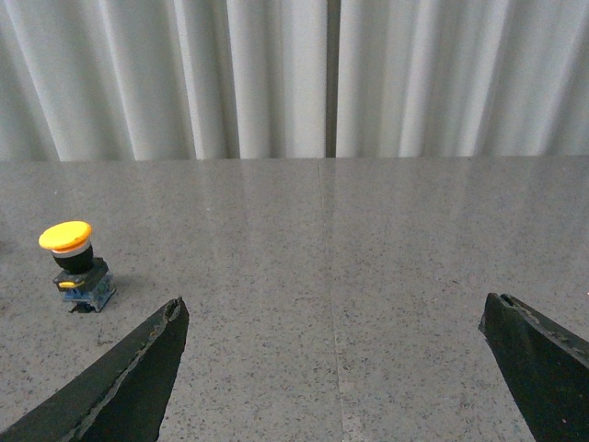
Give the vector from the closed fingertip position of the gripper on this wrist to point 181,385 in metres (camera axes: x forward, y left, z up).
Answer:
(0.161, 0.089, -0.092)

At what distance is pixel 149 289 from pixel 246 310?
0.333ft

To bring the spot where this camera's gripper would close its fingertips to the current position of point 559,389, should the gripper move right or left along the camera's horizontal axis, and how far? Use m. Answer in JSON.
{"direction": "right", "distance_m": 0.047}

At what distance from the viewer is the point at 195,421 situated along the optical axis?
9.41 inches

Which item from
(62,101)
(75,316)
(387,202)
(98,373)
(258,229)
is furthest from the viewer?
(62,101)

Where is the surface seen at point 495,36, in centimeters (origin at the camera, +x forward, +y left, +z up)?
(56.5, -31.2, 29.4)

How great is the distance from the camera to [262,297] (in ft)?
1.115

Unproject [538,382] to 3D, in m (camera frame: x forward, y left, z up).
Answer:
(0.080, -0.054, -0.035)

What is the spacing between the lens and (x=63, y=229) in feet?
0.986

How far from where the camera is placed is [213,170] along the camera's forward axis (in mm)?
607

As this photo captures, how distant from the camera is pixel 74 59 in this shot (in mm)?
610

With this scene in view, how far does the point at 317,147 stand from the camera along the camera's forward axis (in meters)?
0.667

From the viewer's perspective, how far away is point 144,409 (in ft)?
0.255

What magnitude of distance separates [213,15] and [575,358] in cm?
66.4

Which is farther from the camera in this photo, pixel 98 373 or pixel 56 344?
pixel 56 344

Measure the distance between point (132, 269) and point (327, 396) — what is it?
0.241m

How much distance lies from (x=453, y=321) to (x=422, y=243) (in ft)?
0.395

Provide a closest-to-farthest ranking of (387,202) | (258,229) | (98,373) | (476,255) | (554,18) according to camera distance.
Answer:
(98,373) → (476,255) → (258,229) → (387,202) → (554,18)

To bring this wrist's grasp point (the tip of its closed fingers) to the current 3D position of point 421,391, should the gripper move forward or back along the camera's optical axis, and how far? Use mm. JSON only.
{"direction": "forward", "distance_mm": 155}

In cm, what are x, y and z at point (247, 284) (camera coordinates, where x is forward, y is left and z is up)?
(35.6, 4.6, -5.8)

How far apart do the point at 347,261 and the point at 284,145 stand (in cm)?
36.1

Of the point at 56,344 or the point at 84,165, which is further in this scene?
the point at 84,165

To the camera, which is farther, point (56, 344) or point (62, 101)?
point (62, 101)

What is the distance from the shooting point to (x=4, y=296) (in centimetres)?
34.4

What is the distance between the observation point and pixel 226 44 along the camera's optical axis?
1.983 feet

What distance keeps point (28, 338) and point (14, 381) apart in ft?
0.143

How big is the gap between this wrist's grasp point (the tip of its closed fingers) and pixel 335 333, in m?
0.213
